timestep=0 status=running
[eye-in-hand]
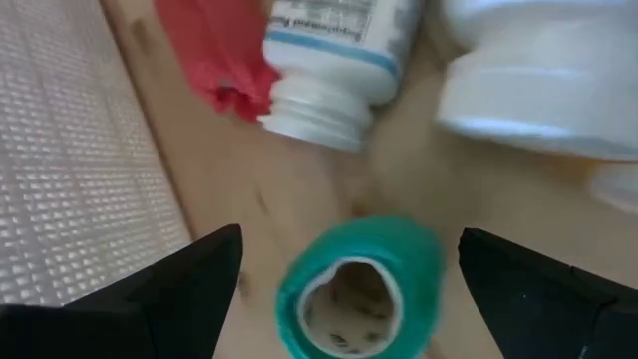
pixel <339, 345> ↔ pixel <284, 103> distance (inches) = 3.4
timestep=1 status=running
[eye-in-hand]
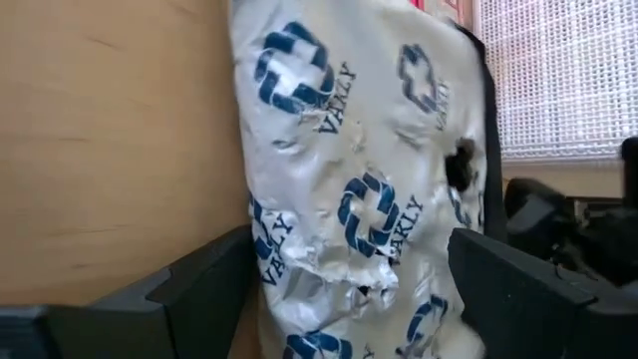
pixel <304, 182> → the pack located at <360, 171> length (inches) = 0.7
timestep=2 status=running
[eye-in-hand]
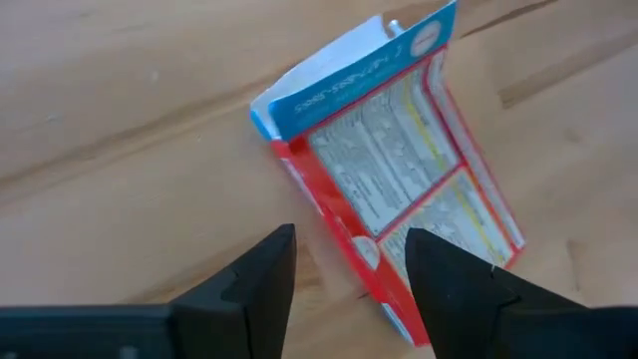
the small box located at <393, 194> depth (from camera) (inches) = 5.9
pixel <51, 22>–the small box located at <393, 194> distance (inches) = 5.9
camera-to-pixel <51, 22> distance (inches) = 4.5
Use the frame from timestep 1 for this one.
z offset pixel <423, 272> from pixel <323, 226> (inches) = 1.0
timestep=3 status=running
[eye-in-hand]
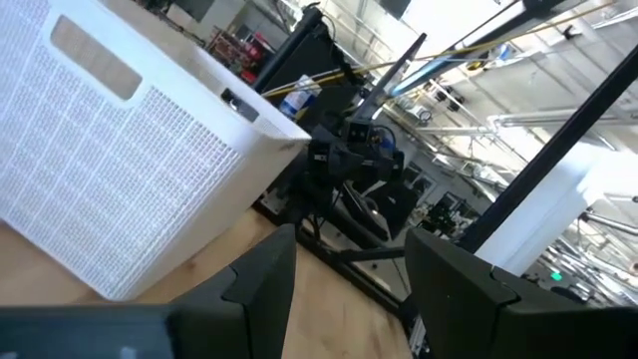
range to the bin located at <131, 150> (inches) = 10.8
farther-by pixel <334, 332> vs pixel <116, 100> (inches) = 10.9
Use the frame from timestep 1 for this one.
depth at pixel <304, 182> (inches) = 3.3
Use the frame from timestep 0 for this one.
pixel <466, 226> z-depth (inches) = 5.4
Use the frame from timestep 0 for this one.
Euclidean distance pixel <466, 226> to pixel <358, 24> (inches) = 3.6
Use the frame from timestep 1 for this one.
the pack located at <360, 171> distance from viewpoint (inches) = 3.6
